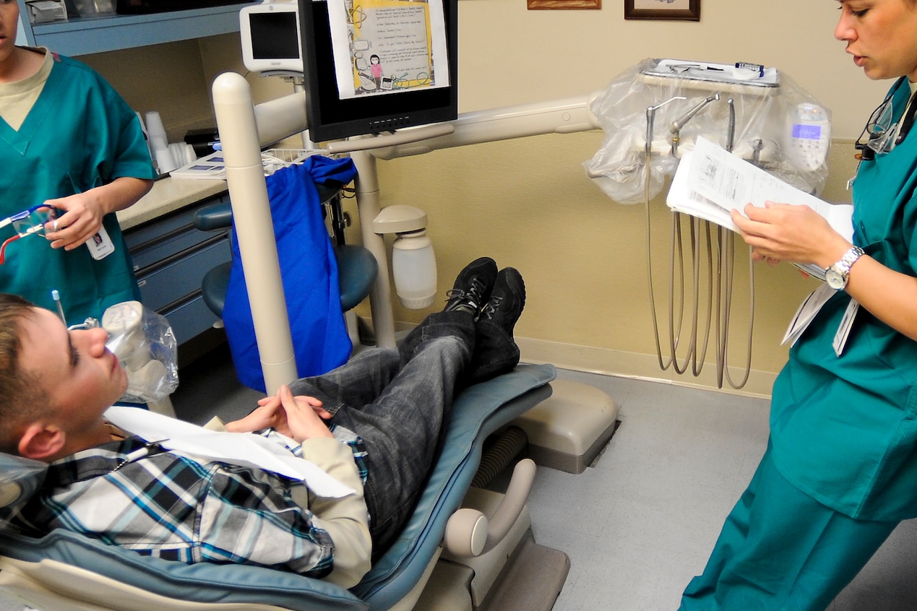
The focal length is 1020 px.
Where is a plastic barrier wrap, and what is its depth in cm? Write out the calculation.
Location: (694, 115)
Edges: (601, 126), (827, 120)
Apparent size = sqrt((827 - 601)^2 + (126 - 120)^2) = 226 px
True size: about 57.4 cm
Distance = focal length * true size / apparent size = 1020 * 57.4 / 226 = 259.1 cm
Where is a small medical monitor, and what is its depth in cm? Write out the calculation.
Location: (379, 57)
Edges: (306, 89), (457, 24)
Apparent size = sqrt((457 - 306)^2 + (89 - 24)^2) = 164 px
True size: about 40.6 cm
Distance = focal length * true size / apparent size = 1020 * 40.6 / 164 = 252.5 cm
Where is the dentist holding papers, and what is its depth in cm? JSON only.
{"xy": [874, 305], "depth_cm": 174.8}
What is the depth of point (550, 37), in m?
3.428
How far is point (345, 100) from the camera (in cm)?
251.9
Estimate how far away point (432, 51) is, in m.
2.643
